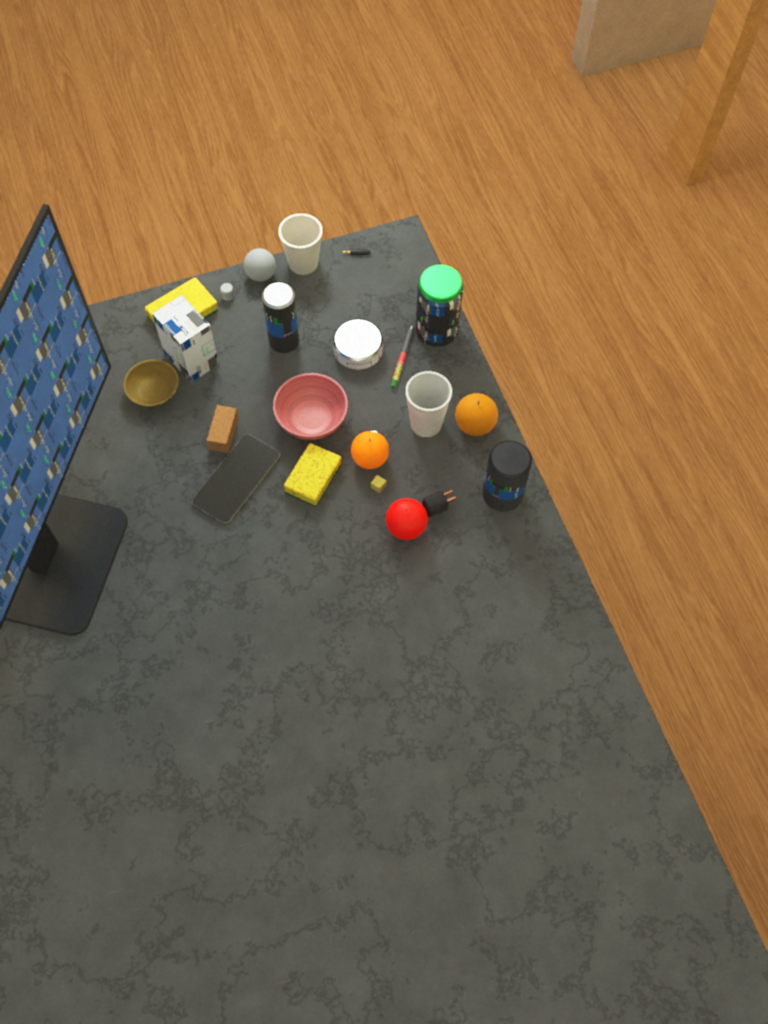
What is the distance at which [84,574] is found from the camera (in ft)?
5.592

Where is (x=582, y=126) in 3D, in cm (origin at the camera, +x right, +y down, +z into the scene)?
(54.5, -105.9, 301.7)

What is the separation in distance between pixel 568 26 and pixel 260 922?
2691mm

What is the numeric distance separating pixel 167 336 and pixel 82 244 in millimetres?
1172

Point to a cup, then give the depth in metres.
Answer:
(301, 242), 1.975 metres

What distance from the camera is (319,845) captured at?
1.537 meters

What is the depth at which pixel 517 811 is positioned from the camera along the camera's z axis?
156.0cm

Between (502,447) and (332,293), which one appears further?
(332,293)

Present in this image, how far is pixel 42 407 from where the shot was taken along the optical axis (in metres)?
1.534

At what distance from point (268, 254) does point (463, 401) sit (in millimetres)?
451

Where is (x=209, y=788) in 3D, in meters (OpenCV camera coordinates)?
(-0.250, 0.395, 1.571)

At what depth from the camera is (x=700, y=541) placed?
8.093 feet

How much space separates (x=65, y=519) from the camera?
5.728 ft

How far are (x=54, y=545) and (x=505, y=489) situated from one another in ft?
2.317

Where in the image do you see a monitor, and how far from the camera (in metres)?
(45, 441), 1.569 metres

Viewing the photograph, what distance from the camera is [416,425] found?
70.80 inches

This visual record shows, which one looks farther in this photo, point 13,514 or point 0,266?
point 0,266

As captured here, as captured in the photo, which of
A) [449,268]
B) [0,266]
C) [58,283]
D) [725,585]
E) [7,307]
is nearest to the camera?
[7,307]

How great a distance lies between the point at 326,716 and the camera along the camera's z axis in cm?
161.8
